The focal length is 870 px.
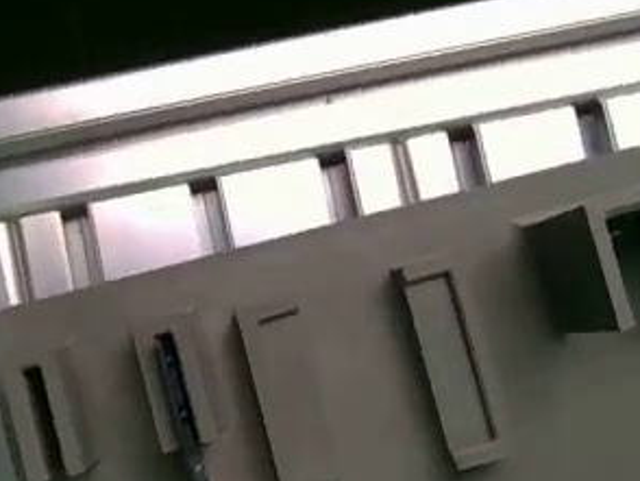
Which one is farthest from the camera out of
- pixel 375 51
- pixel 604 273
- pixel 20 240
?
pixel 375 51

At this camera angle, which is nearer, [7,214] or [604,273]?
[604,273]

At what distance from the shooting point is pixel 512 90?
0.901 ft

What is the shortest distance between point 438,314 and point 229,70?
0.094 meters

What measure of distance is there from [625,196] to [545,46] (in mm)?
73

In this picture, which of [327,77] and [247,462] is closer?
[247,462]

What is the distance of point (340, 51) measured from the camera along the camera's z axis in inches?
10.45

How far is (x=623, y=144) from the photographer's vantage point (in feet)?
0.911

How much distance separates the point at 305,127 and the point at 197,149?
1.31 inches

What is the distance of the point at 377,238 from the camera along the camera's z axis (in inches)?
10.05

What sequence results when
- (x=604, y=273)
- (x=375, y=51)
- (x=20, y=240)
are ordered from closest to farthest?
(x=604, y=273)
(x=20, y=240)
(x=375, y=51)

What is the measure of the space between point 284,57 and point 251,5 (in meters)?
0.822

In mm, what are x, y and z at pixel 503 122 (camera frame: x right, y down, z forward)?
(54, -35, 272)

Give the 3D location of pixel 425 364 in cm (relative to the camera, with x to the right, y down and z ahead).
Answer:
(2.8, 3.5, 24.4)

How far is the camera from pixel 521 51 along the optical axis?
28.3 cm

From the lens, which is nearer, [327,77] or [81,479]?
[81,479]

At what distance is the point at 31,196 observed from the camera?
0.248m

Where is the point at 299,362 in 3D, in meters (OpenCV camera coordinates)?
(-0.006, 0.034, 0.240)

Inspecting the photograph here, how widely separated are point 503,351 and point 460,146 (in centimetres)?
6.3

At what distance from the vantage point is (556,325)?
25.9cm

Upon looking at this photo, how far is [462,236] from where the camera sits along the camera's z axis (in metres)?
0.259

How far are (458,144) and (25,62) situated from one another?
2.761 feet

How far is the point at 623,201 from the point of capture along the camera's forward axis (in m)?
0.230
